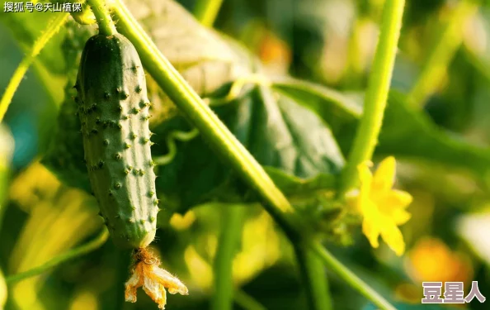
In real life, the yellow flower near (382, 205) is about 4.5 cm long.
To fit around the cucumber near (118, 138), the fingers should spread 2.5 cm.
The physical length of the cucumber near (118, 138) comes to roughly 8.1 cm.
